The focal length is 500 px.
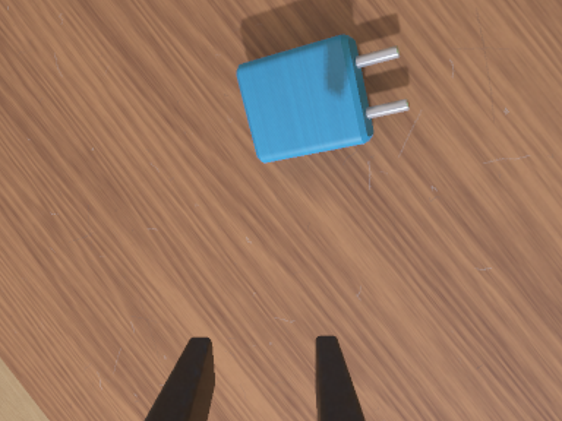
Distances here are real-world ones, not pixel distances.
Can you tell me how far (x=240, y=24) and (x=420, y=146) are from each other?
3.49 inches

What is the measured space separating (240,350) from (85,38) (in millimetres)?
167

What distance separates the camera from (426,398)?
218 millimetres

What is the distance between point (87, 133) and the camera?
25.1 cm

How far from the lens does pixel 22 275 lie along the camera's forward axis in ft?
0.984

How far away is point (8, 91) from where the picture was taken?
264 mm

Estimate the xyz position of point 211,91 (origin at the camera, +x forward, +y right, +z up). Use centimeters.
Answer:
(21.8, -3.0, 5.2)

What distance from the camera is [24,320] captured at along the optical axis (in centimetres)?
31.1

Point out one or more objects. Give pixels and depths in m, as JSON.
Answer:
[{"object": "plug", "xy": [312, 98], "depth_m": 0.185}]

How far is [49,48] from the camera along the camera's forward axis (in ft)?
0.807

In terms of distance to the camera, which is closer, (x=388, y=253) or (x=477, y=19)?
(x=477, y=19)

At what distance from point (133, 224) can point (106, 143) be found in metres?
0.042

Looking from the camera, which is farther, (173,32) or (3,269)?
(3,269)

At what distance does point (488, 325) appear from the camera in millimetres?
198

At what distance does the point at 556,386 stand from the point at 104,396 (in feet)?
0.802

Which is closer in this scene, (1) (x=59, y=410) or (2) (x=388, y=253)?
(2) (x=388, y=253)

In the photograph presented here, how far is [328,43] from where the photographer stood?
178 millimetres

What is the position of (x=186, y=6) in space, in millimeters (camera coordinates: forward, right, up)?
(211, -40, 86)
